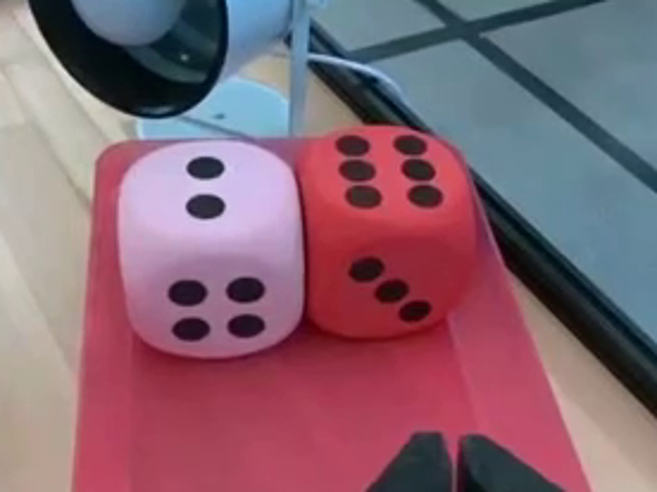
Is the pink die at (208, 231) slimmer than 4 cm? no
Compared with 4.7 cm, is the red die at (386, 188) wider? yes
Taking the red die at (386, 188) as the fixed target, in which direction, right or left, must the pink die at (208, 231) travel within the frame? right
